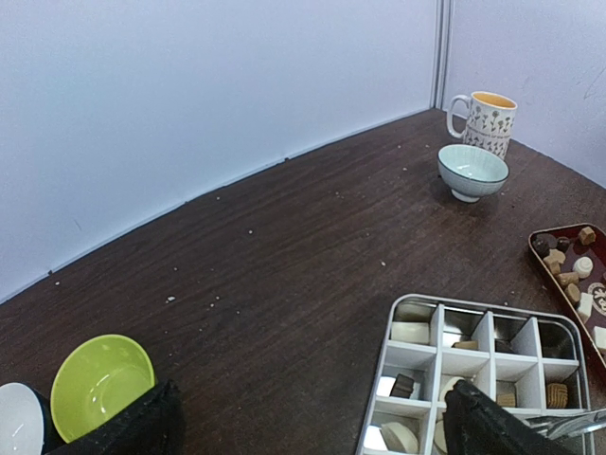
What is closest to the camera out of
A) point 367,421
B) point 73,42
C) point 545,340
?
point 367,421

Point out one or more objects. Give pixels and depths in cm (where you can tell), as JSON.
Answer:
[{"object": "green bowl", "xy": [99, 384], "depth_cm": 24.3}, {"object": "box", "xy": [417, 356], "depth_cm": 23.3}, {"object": "flowered mug", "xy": [488, 118], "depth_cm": 46.1}, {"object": "pale bowl", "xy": [472, 171]}]

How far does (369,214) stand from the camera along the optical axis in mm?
435

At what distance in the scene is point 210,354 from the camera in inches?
11.37

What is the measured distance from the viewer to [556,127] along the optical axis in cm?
54.5

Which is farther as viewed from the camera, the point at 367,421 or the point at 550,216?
the point at 550,216

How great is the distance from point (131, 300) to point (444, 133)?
2.187ft

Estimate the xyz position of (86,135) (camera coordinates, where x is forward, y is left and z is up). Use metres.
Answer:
(0.361, 0.319, 0.145)

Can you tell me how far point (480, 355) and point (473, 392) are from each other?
0.554ft

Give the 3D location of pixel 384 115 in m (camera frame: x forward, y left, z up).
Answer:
(0.703, -0.174, 0.287)

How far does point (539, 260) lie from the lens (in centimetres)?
32.0

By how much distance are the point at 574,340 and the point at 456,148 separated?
13.45 inches

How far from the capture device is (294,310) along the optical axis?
0.325m

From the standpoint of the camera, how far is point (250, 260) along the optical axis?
0.384 meters

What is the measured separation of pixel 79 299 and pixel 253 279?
24.9 cm

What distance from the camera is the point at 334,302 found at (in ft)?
1.079

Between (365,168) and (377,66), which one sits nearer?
(365,168)

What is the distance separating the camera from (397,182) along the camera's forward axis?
0.492 m
